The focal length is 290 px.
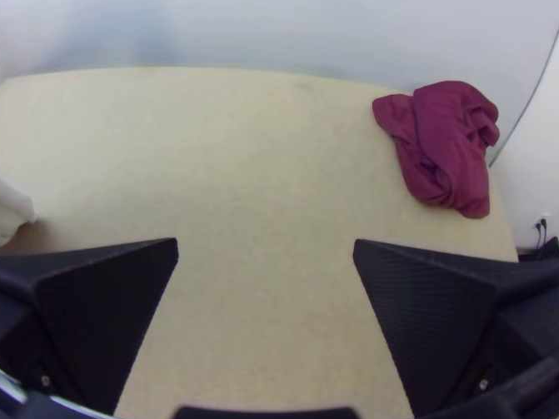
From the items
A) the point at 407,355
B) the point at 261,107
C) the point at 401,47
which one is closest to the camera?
the point at 407,355

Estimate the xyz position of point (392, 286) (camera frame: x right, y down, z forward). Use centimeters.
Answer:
(3.5, 2.5, 8.2)

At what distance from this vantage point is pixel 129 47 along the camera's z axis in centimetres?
56.1

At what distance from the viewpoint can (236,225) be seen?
297 mm

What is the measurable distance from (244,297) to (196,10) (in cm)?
56.9

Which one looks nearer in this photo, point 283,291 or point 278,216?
point 283,291

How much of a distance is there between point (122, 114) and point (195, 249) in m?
0.278

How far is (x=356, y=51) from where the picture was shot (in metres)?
0.524

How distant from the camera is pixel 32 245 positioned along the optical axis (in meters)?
0.255

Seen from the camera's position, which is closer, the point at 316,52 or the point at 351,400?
the point at 351,400

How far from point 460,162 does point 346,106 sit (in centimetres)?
20.6

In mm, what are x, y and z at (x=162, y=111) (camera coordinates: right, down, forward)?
(-182, -149, 398)

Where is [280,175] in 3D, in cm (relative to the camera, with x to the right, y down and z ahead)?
(0.1, -4.0, 33.7)

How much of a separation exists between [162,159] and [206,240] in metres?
0.134

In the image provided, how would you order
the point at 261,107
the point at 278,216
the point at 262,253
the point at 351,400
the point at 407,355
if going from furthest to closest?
the point at 261,107, the point at 278,216, the point at 262,253, the point at 351,400, the point at 407,355

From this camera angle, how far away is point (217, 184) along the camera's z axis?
325 millimetres

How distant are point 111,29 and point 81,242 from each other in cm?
57.9

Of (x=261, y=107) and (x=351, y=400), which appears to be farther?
(x=261, y=107)

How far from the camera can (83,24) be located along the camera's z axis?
498 mm

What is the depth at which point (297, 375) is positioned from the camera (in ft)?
0.712

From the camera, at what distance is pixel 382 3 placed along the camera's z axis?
42.5cm

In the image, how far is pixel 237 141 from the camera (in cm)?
36.6

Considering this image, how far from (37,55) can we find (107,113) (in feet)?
2.009
